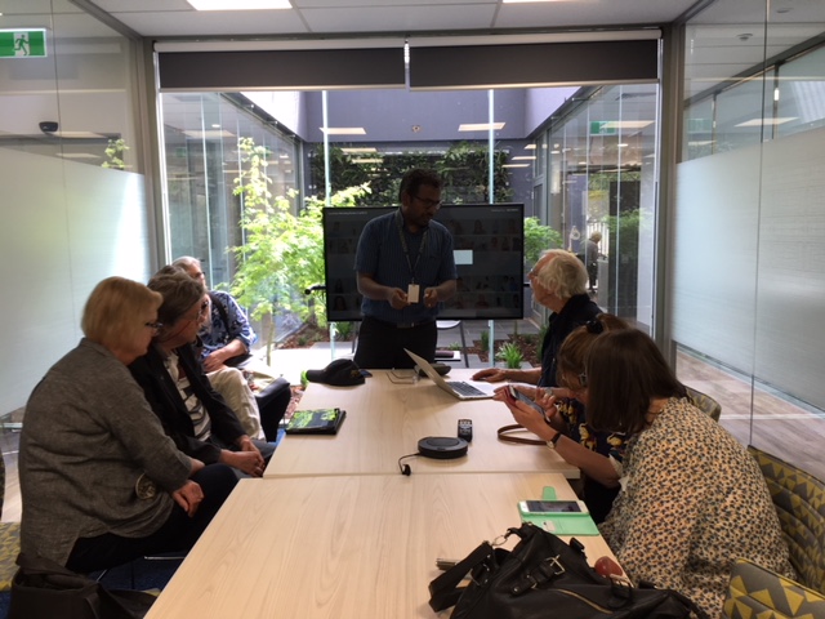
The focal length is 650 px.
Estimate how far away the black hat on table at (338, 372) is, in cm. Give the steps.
Edges: (305, 373), (364, 373)
Physical size across the line of sight ≈ 29.7 cm
Apparent size = 364 - 305 = 59 px
Distance = focal length × physical size / apparent size = 650 × 29.7 / 59 = 327.2 cm
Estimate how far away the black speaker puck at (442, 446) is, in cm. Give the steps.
Edges: (417, 447), (468, 447)
Physical size across the line of sight ≈ 17.1 cm
Apparent size = 468 - 417 = 51 px
Distance = focal length × physical size / apparent size = 650 × 17.1 / 51 = 217.9 cm
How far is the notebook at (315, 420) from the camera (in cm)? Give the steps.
Edges: (288, 421), (343, 421)
Physical size across the line of sight ≈ 21.4 cm
Apparent size = 343 - 288 = 55 px
Distance = focal length × physical size / apparent size = 650 × 21.4 / 55 = 252.9 cm
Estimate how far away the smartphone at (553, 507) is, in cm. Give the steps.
Edges: (518, 507), (584, 507)
Physical size across the line of sight ≈ 17.8 cm
Apparent size = 584 - 518 = 66 px
Distance = focal length × physical size / apparent size = 650 × 17.8 / 66 = 175.3 cm
